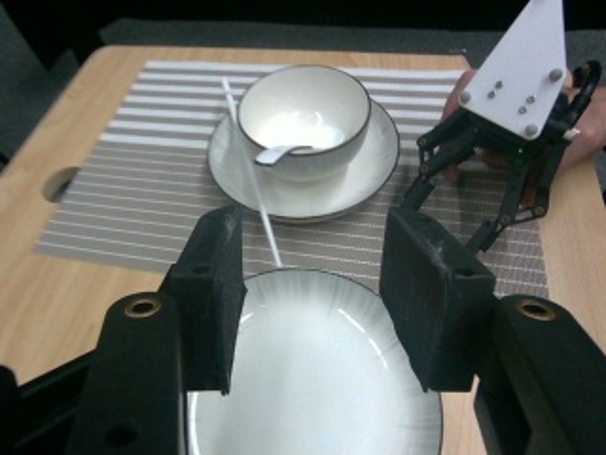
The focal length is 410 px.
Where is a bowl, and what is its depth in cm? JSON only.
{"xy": [305, 107], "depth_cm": 39.6}
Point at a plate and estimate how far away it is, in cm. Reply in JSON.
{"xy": [328, 397], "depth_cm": 28.0}
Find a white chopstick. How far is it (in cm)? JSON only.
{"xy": [228, 90], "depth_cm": 43.3}
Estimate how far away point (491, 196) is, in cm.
36.9
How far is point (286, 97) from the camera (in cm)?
39.2
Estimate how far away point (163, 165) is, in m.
0.436
